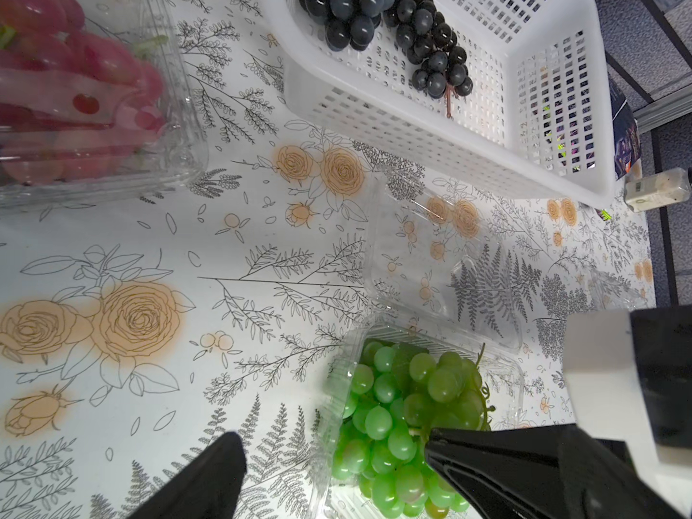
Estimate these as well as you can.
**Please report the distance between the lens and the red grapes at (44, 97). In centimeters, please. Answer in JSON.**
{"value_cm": 15.4}

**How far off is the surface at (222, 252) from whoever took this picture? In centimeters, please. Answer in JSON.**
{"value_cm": 23.6}

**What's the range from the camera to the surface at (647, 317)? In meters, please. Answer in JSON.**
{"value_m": 0.086}

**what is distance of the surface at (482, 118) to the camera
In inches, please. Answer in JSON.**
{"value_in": 14.4}

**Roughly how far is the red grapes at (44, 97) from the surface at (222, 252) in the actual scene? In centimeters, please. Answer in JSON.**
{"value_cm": 10.8}

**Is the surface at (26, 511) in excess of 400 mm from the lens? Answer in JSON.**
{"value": false}

